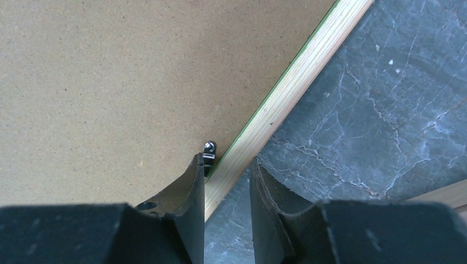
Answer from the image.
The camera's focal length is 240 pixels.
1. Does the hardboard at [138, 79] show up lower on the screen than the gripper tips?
No.
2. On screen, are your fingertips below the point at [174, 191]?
No.
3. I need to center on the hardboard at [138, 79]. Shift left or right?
Easy: left.
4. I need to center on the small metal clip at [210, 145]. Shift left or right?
Easy: left.
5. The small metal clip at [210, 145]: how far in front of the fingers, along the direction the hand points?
Estimated 0.009m.
